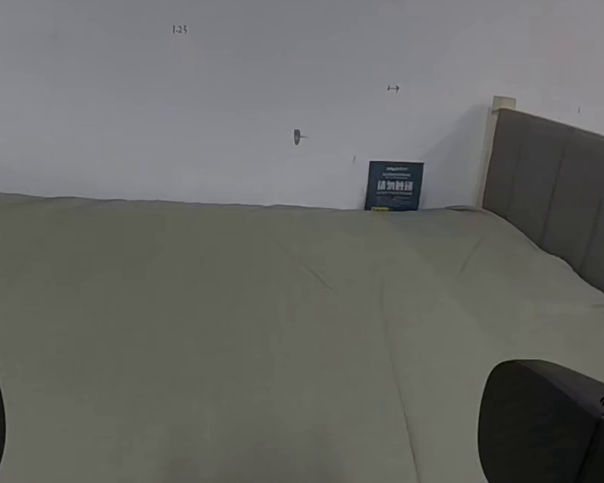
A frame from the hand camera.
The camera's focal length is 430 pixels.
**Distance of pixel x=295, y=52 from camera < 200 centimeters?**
yes

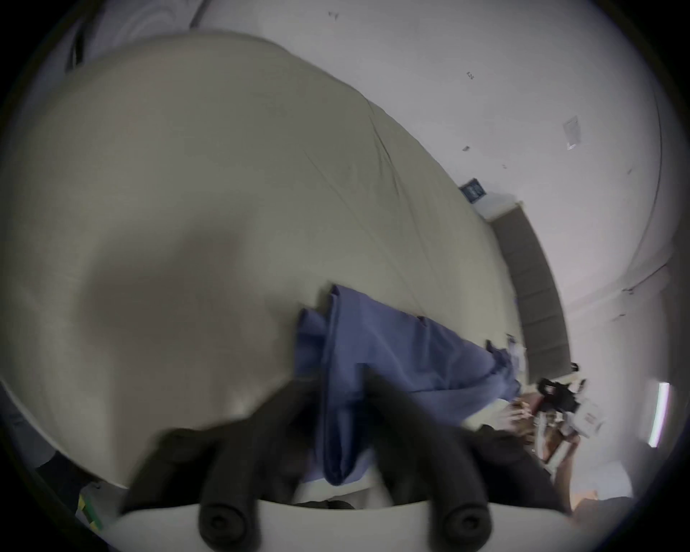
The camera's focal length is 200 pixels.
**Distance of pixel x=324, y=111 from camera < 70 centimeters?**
yes

